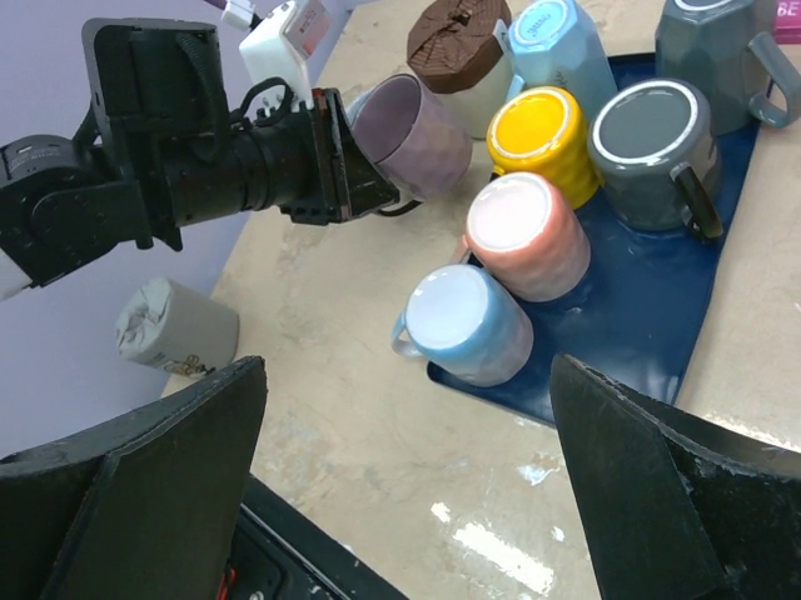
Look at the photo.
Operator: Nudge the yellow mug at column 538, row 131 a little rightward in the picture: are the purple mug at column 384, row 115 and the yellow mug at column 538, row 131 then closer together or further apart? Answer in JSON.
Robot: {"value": "further apart"}
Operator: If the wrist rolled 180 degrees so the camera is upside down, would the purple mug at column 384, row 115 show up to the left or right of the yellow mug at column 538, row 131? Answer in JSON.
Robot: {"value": "right"}
